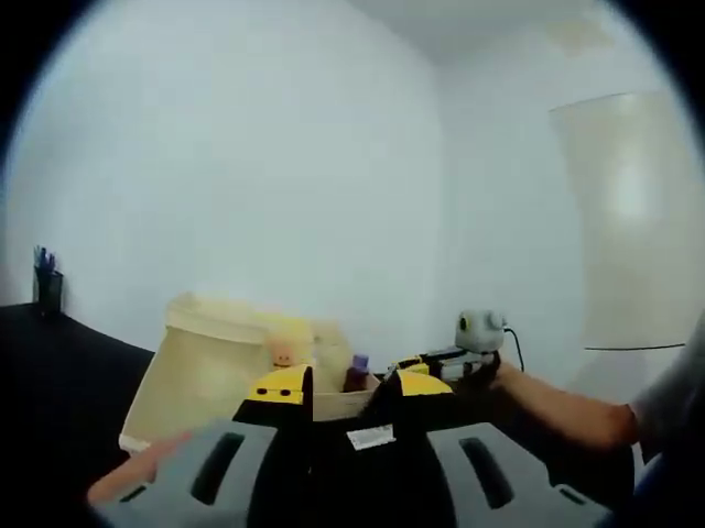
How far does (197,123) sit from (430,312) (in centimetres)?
89.5

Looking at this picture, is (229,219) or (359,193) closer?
(229,219)

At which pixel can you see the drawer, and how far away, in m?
[209, 363], 0.231 m

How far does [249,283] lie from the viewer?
46.7 centimetres

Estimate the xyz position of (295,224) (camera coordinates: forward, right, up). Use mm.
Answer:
(532, -142, 94)

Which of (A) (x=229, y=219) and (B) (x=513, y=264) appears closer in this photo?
(A) (x=229, y=219)

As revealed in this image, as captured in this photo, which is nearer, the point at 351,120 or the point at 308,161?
the point at 308,161

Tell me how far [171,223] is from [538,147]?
98.5 cm

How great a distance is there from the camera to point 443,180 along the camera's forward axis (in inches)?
31.57

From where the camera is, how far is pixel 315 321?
53.8 cm

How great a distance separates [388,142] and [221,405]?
80.4cm

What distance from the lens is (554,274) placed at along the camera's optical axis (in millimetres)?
437

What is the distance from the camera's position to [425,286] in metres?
0.750

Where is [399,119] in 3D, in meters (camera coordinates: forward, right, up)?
(0.728, 0.157, 0.534)

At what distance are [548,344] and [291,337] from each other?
2.015 ft

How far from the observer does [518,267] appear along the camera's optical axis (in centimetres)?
53.7

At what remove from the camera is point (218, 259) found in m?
0.433

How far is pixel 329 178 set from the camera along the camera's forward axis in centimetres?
58.4
